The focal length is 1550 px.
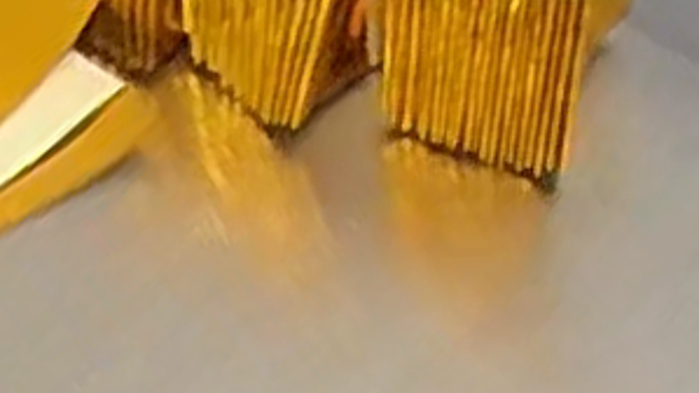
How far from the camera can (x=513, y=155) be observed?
0.503m

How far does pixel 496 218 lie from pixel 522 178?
1.6cm

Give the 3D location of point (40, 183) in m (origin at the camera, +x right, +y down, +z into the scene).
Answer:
(-0.102, -0.004, 0.520)

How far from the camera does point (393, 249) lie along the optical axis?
52.1cm

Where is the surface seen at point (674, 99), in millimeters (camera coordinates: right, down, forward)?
(109, -33, 517)

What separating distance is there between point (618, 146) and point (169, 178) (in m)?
0.151

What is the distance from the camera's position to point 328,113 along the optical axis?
0.527m

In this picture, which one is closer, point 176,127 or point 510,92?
point 510,92

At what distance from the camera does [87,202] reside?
522 mm

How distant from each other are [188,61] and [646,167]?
0.528 feet

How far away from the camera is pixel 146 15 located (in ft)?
1.714

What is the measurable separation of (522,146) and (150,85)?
133mm

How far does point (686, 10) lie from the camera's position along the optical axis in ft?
3.196

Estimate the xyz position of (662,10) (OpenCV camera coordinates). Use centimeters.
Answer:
(20.0, -11.9, 98.4)

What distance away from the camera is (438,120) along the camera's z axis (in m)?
0.507

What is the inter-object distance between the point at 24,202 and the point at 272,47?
9.8cm

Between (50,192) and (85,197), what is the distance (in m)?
0.011

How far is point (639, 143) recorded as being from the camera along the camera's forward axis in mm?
507

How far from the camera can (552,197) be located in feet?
1.679
